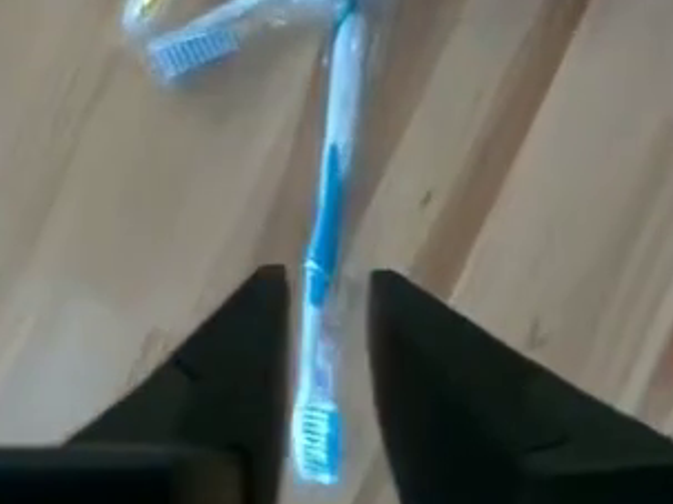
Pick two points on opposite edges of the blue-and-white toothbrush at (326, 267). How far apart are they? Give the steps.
Physical size ≈ 17.8 cm
Endpoints: (313, 483), (344, 2)
Size in pixels = √((344 - 313)² + (483 - 2)²) = 482 px
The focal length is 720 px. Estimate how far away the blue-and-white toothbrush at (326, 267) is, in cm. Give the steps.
Distance = focal length · physical size / size in pixels = 720 · 17.8 / 482 = 26.6 cm
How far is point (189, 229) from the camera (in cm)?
26.9
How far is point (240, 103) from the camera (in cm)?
26.9
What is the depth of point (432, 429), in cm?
7.5
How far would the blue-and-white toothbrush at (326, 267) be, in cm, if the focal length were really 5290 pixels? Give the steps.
Distance = focal length · physical size / size in pixels = 5290 · 17.8 / 482 = 195.4 cm
